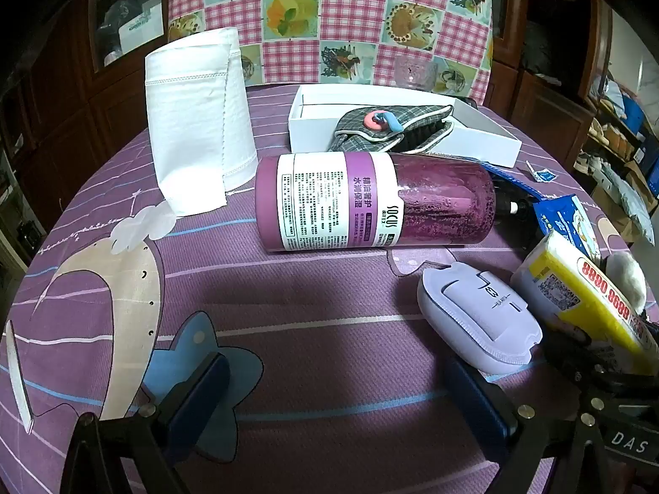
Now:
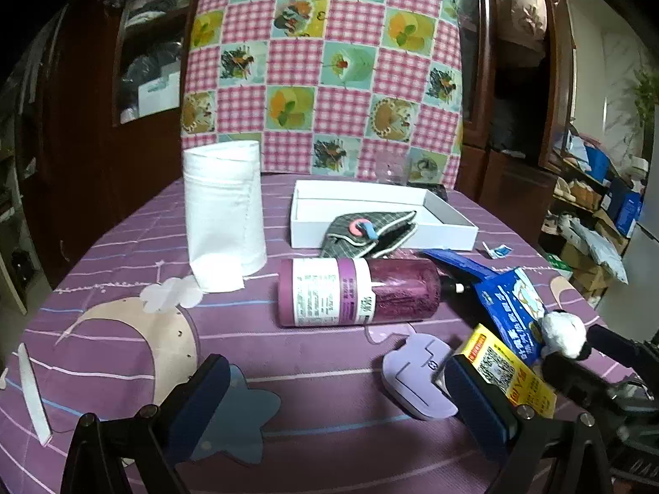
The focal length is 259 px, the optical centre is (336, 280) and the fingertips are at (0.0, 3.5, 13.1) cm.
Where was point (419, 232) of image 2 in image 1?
[454, 135]
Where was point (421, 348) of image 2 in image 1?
[471, 274]
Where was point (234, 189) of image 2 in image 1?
[204, 81]
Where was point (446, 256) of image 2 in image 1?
[490, 167]
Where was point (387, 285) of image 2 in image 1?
[421, 189]
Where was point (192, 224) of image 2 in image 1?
[155, 136]
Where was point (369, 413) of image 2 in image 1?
[388, 385]
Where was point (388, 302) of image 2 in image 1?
[423, 214]
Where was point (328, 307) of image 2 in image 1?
[332, 221]
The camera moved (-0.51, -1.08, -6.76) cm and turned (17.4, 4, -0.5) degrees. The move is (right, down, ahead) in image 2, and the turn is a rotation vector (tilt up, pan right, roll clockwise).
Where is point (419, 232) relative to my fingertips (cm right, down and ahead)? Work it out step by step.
In image 1: (454, 135)
Lens distortion: too large to triangulate
Depth ≈ 33.8 cm
Right of the camera ≈ 11.4 cm
Down from the camera ≈ -6.7 cm
From the fingertips = (right, down, depth) − fingertips = (11.4, -6.7, 33.8) − (0.0, 3.5, 13.1) = (11.4, -10.2, 20.7) cm
Is that point where the fingertips would close? no
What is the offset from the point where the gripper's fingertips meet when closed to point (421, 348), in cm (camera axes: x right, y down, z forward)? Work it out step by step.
In image 1: (471, 274)
Lens distortion: too large to triangulate
Depth ≈ 18.4 cm
Right of the camera ≈ 6.4 cm
Down from the camera ≈ 5.1 cm
From the fingertips = (right, down, depth) − fingertips = (6.4, 5.1, 18.4) − (0.0, 3.5, 13.1) = (6.4, 1.6, 5.3) cm
Is that point where the fingertips would close? no
